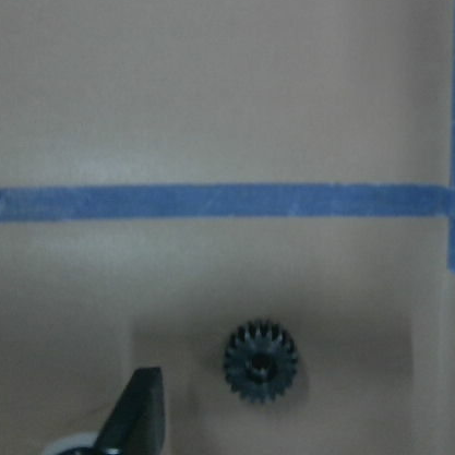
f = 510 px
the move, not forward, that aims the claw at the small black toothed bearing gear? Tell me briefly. Approximately 1.6 cm to the left and 0.9 cm up.
